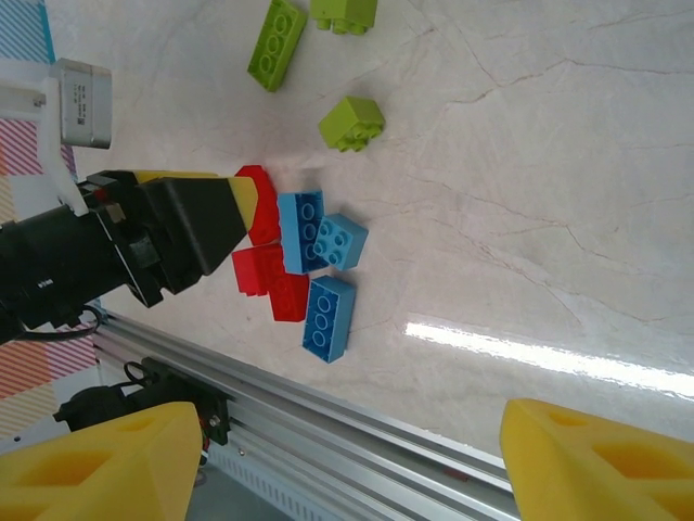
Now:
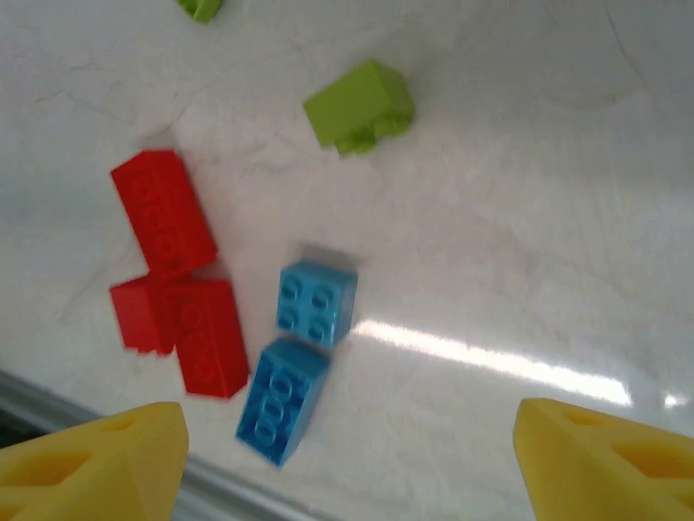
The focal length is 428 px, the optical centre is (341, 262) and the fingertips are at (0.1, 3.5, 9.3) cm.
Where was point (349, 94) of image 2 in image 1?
[338, 116]
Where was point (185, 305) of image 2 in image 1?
[274, 260]
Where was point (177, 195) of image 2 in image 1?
[264, 192]
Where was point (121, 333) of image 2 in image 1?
[238, 283]
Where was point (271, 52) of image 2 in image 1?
[309, 101]
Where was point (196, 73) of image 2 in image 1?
[273, 120]
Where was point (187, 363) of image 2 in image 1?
[275, 300]
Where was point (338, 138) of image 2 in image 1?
[337, 141]
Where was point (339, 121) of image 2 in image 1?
[336, 132]
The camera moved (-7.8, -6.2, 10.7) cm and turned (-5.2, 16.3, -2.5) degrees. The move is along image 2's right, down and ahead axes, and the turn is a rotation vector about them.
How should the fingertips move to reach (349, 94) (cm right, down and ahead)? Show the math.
Match in image 1: (338, 116)
Lens distortion: small
Without the rotation = (338, 116) rotated by (5.2, -16.3, 2.5) degrees = (218, 61)
Parallax in x = 218 - 349 = -131 px
Pixels from centre = 218 - 341 = -123 px
Depth = (focal length * move right - pixels from centre * move ahead) / parallax = (428 * (-7.8) - (-123) * 10.7) / (-131) = (-3338.4 - (-1316.1)) / (-131) = -2022.3 / (-131) = 15.4 cm
Right of the camera = (x - centre x) * depth / focal length = (349 - 341) * 15.4 / 428 = 0.3 cm
Down from the camera = (y - centre y) * depth / focal length = (94 - 262) * 15.4 / 428 = -6.0 cm
Offset = (right, down, depth) - fingertips = (0.3, -6.0, 15.4) - (0.1, 3.5, 9.3) = (0.2, -9.5, 6.1) cm
Between the fingers? no
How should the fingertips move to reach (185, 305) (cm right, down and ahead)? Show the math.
Match in image 1: (274, 260)
Lens distortion: small
Without the rotation = (274, 260) rotated by (5.2, -16.3, 2.5) degrees = (140, 213)
Parallax in y = 213 - 305 = -92 px
Pixels from centre = 213 - 262 = -49 px
Depth = (focal length * move down - pixels from centre * move ahead) / parallax = (428 * (-6.2) - (-49) * 10.7) / (-92) = (-2653.6 - (-524.3)) / (-92) = -2129.3 / (-92) = 23.1 cm
Right of the camera = (x - centre x) * depth / focal length = (185 - 341) * 23.1 / 428 = -8.4 cm
Down from the camera = (y - centre y) * depth / focal length = (305 - 262) * 23.1 / 428 = 2.3 cm
Offset = (right, down, depth) - fingertips = (-8.4, 2.3, 23.1) - (0.1, 3.5, 9.3) = (-8.5, -1.2, 13.8) cm
Between the fingers? no
